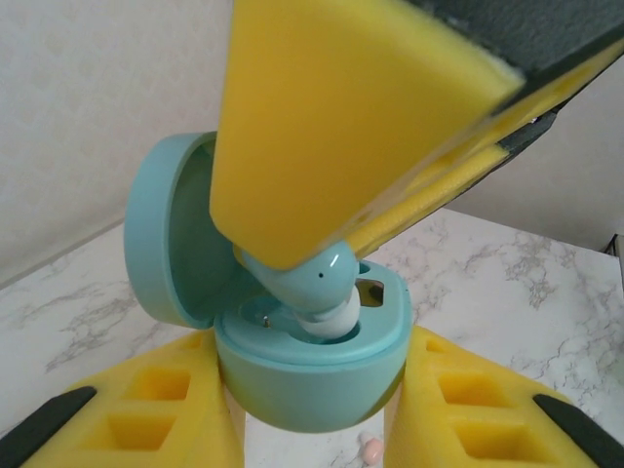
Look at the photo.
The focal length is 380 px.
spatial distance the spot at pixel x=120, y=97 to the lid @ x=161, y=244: 63.4 centimetres.
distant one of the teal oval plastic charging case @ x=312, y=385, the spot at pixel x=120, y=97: The spot at pixel x=120, y=97.
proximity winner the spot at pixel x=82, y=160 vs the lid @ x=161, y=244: The lid @ x=161, y=244.
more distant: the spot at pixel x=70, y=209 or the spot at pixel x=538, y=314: The spot at pixel x=70, y=209.
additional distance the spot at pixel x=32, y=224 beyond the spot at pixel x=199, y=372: 47.4 centimetres.
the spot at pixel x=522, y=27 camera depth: 3.9 centimetres.
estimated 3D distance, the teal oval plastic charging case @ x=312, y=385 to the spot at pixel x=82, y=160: 63.1 centimetres.
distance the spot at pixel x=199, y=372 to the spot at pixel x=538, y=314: 51.9 centimetres.
